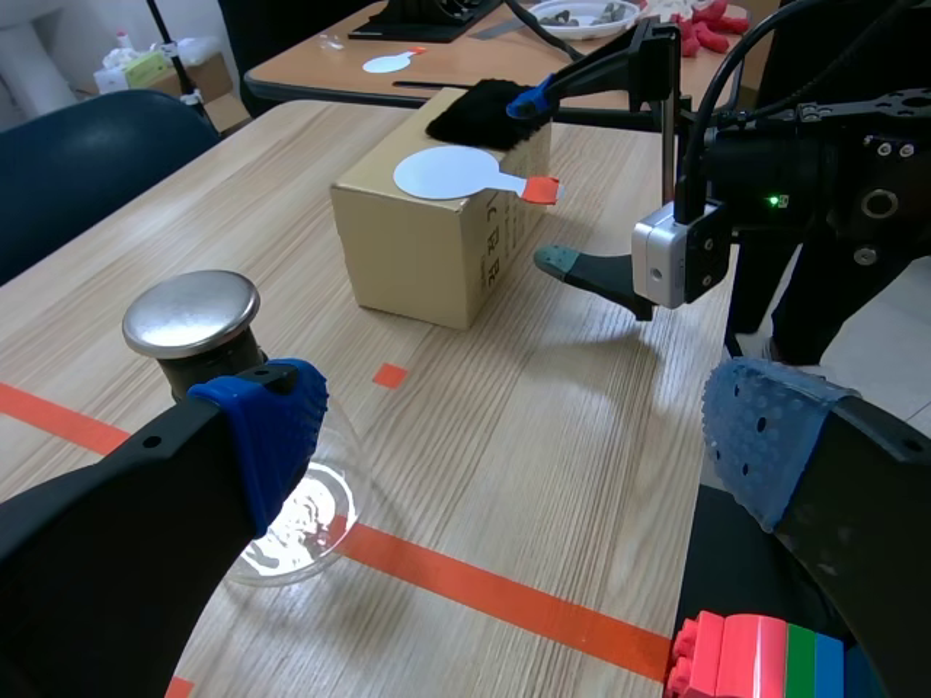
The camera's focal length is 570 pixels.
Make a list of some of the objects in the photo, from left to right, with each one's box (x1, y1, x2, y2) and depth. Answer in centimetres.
1. dark blue chair: [0, 90, 220, 285], 58.4 cm
2. cardboard box: [145, 54, 234, 103], 207.1 cm
3. clear glass jar: [227, 397, 371, 586], 30.5 cm
4. cardboard box: [332, 89, 551, 329], 37.7 cm
5. black brush: [426, 79, 556, 151], 39.9 cm
6. colorful toy block: [663, 611, 844, 698], 21.3 cm

